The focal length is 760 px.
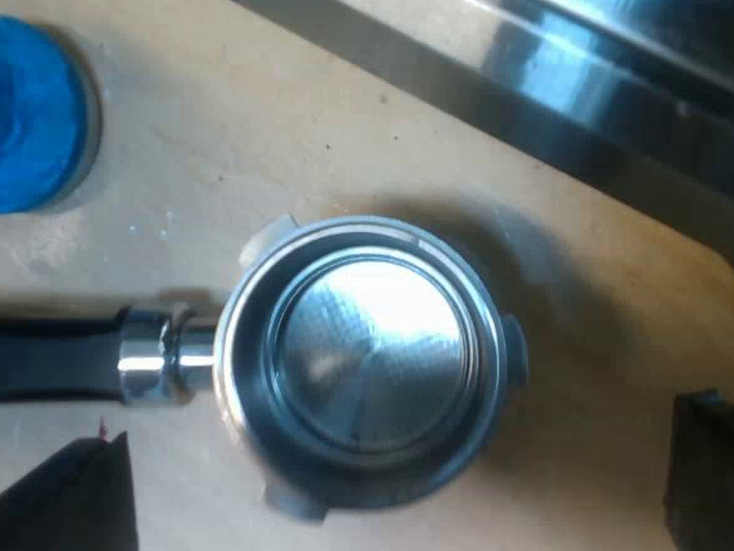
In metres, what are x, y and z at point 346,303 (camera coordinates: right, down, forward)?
(-0.004, 0.006, 0.170)

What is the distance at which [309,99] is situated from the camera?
7.67 inches

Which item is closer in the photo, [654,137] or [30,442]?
[654,137]

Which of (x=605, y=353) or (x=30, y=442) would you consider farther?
(x=30, y=442)

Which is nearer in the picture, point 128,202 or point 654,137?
point 654,137

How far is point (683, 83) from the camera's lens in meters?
0.124

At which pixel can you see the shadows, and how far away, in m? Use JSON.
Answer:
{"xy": [551, 265], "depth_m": 0.184}

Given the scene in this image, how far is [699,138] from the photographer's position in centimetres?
12.5

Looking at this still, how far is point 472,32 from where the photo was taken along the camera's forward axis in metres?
0.134

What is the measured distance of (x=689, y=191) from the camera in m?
0.133

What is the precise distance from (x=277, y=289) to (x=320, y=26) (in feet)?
0.177

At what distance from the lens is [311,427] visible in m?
0.168

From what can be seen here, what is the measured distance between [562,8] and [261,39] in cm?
9.2

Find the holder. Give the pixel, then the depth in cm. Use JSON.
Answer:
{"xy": [240, 360], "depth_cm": 15.9}

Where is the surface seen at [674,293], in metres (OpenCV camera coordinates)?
(0.072, 0.004, 0.178)

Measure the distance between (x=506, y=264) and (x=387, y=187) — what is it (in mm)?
35

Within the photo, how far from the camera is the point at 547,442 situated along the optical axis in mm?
186

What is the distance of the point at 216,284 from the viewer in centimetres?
20.3

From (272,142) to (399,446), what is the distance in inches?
3.30
